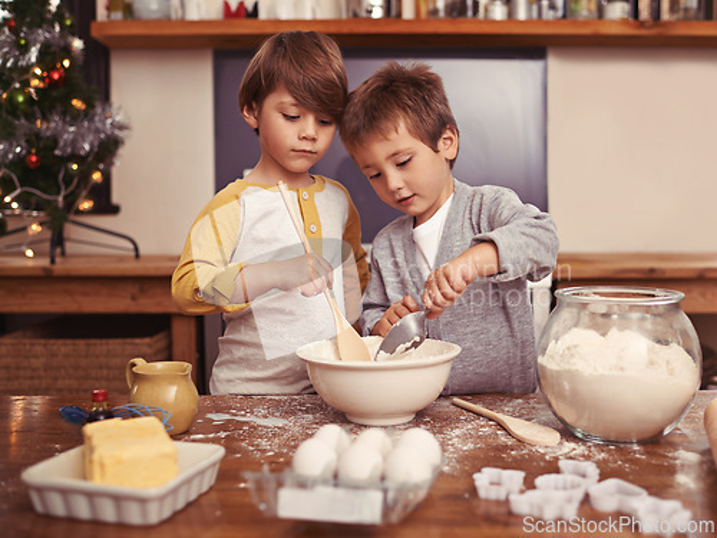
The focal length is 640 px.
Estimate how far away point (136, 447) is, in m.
0.56
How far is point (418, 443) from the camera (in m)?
0.61
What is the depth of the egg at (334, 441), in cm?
63.1
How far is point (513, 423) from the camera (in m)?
0.78
